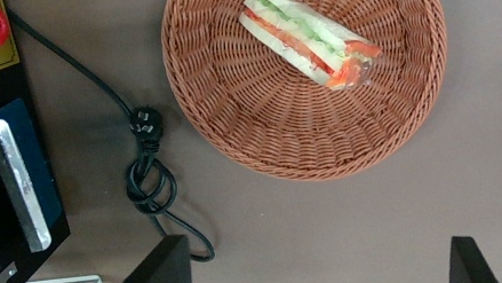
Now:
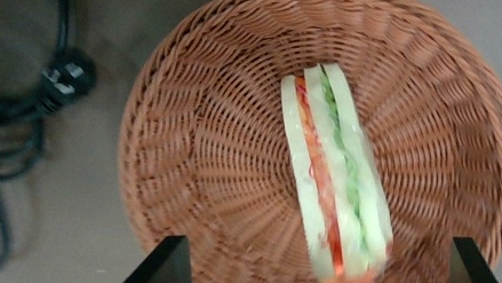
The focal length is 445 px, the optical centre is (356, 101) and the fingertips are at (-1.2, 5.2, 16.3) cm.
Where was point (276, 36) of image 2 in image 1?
[216, 1]
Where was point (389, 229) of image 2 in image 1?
[346, 34]
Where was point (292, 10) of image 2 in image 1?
out of view
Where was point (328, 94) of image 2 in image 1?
[264, 2]
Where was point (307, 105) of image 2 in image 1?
[259, 18]
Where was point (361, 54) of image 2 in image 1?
out of view
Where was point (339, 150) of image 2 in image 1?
[288, 21]
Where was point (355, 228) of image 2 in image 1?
[322, 47]
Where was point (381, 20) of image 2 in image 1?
out of view
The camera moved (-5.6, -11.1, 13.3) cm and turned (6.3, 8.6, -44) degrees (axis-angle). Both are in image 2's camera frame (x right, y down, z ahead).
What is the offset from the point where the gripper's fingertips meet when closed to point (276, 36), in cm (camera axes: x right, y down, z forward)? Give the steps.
Same point in image 1: (216, 1)
Lens distortion: small
Without the rotation = (216, 1) rotated by (-6.3, -8.6, 44) degrees = (246, -50)
Shift in y = -50 - 36 = -86 px
Pixels from centre = -50 - 101 = -151 px
Depth = (focal length * move down - pixels from centre * move ahead) / shift = (445 * (-11.1) - (-151) * 13.3) / (-86) = (-4939.5 - (-2008.3)) / (-86) = -2931.2 / (-86) = 34.1 cm
Right of the camera = (x - centre x) * depth / focal length = (276 - 356) * 34.1 / 445 = -6.1 cm
Down from the camera = (y - centre y) * depth / focal length = (36 - 101) * 34.1 / 445 = -5.0 cm
Offset = (right, down, depth) - fingertips = (-6.1, -5.0, 34.1) - (-1.2, 5.2, 16.3) = (-4.9, -10.2, 17.8) cm
Between the fingers? no
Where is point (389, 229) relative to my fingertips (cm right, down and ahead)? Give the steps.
Same point in image 1: (346, 34)
Lens distortion: small
Without the rotation = (346, 34) rotated by (-6.3, -8.6, 44) degrees = (317, 66)
Shift in y = 66 - 229 = -163 px
Pixels from centre = 66 - 101 = -35 px
Depth = (focal length * move down - pixels from centre * move ahead) / shift = (445 * (-11.1) - (-35) * 13.3) / (-163) = (-4939.5 - (-465.5)) / (-163) = -4474 / (-163) = 27.4 cm
Right of the camera = (x - centre x) * depth / focal length = (389 - 356) * 27.4 / 445 = 2.0 cm
Down from the camera = (y - centre y) * depth / focal length = (229 - 101) * 27.4 / 445 = 7.9 cm
Offset = (right, down, depth) - fingertips = (2.0, 7.9, 27.4) - (-1.2, 5.2, 16.3) = (3.2, 2.7, 11.1) cm
Between the fingers? no
